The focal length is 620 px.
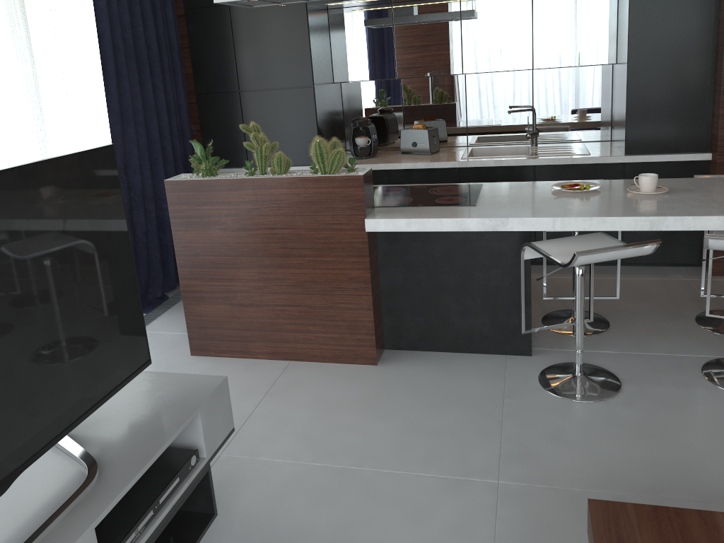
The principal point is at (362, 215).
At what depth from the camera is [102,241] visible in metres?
1.77

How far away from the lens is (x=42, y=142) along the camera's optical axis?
328cm

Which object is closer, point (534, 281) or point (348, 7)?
point (534, 281)

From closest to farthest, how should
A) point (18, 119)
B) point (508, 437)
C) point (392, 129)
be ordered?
point (508, 437) < point (18, 119) < point (392, 129)

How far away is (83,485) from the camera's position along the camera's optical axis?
1523 mm

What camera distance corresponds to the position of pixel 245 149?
15.2 ft

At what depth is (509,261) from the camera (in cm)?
299

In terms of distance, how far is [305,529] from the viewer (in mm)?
2044

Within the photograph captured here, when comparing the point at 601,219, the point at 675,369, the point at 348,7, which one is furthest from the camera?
the point at 348,7

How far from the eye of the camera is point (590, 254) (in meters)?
2.39

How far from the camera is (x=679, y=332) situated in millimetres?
3207

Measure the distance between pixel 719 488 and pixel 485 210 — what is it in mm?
1382

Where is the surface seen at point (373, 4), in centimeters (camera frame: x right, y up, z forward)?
(9, 156, 462)

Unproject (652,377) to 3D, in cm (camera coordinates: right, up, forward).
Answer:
(131, -73, 280)

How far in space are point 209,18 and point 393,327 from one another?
265 cm

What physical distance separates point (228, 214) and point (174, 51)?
1920mm

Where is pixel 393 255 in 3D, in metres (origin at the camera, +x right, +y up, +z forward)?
(0.16, -0.20, 3.12)

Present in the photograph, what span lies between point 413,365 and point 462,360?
24 centimetres

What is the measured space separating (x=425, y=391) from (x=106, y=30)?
2768 mm

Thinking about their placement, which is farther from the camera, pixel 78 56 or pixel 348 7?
pixel 348 7

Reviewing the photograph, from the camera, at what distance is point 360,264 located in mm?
2987

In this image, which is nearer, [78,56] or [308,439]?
[308,439]

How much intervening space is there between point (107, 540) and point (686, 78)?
3821mm
